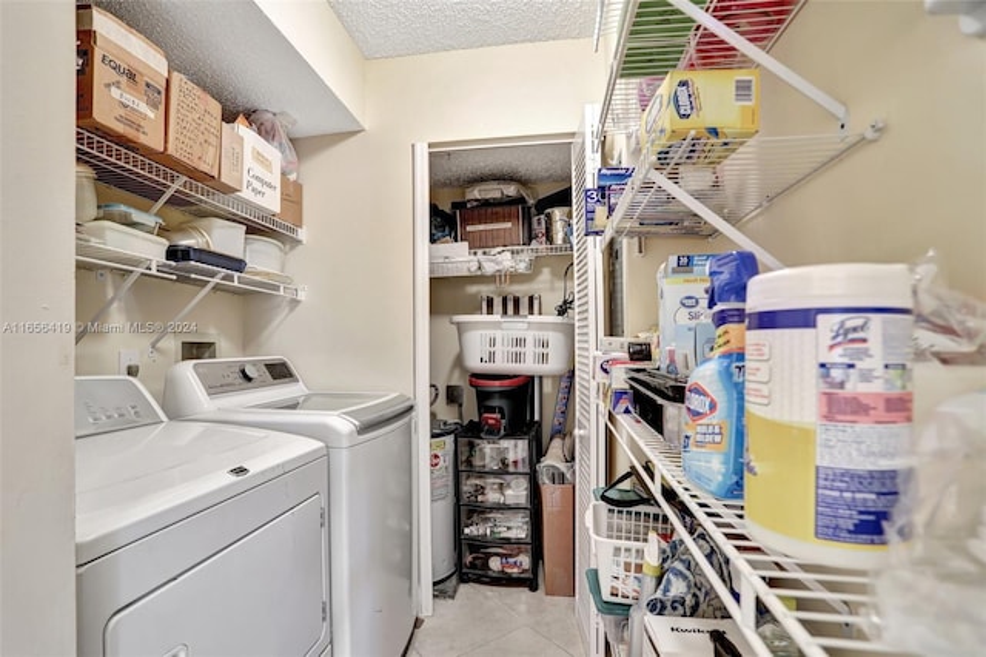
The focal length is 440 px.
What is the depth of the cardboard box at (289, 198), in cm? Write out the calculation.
Opposite edges: (293, 179), (290, 224)
True size ~ 21.9 cm
Size in the image = sqrt((293 - 290)**2 + (224 - 179)**2) = 45 px
Depth = focal length * true size / size in the image = 440 * 21.9 / 45 = 214.1 cm
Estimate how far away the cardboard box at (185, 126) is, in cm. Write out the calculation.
Opposite edges: (195, 84), (182, 173)
True size ~ 30.0 cm
Size in the image = sqrt((195 - 182)**2 + (173 - 84)**2) = 90 px
Depth = focal length * true size / size in the image = 440 * 30.0 / 90 = 146.7 cm
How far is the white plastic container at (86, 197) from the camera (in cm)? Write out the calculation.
Opposite edges: (83, 163), (83, 223)
True size ~ 17.5 cm
Size in the image = 223 - 163 = 60 px
Depth = focal length * true size / size in the image = 440 * 17.5 / 60 = 128.3 cm
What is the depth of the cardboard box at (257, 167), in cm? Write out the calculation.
Opposite edges: (236, 121), (277, 213)
True size ~ 41.6 cm
Size in the image = sqrt((277 - 236)**2 + (213 - 121)**2) = 101 px
Depth = focal length * true size / size in the image = 440 * 41.6 / 101 = 181.2 cm
